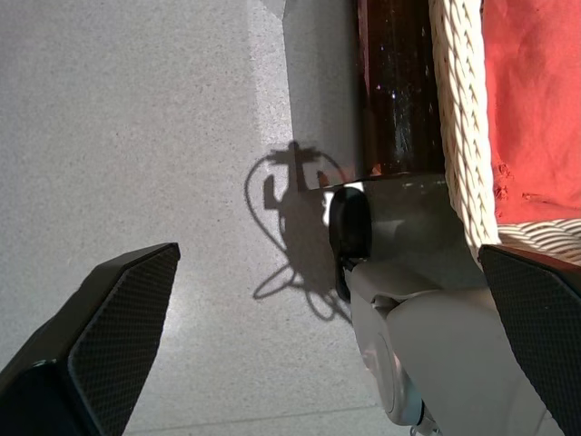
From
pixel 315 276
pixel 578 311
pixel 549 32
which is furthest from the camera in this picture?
pixel 315 276

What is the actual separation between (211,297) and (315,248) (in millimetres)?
204

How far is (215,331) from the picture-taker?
63.6cm

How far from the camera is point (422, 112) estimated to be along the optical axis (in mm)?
228

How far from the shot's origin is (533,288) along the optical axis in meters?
0.086

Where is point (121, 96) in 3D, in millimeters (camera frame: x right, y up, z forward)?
(-291, 222, 626)

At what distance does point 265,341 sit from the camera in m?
0.629

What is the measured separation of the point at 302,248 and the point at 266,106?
246mm

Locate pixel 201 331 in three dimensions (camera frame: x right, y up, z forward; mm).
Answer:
(-153, -195, 638)

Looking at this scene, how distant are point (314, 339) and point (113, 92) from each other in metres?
0.560

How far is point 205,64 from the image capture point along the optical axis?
1.978ft

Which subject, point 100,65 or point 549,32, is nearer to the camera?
point 549,32

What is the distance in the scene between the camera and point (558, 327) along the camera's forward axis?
7.8 centimetres

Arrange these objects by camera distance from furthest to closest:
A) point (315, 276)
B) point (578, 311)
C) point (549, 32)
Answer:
point (315, 276) > point (549, 32) > point (578, 311)

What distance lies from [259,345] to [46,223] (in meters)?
0.453

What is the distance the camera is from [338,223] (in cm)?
58.9

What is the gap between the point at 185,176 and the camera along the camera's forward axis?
0.621 m

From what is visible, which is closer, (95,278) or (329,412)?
(95,278)

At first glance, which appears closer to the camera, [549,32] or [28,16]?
[549,32]

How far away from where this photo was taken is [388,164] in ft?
0.808

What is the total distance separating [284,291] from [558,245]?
1.440ft

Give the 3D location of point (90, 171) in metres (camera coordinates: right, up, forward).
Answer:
(-0.354, 0.093, 0.642)

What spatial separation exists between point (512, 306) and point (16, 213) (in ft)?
2.644
